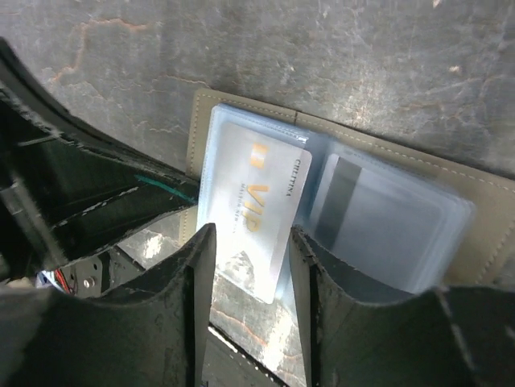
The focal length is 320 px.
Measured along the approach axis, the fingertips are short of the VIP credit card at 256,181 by 0.024 m.
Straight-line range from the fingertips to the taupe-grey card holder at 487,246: 0.098 m.
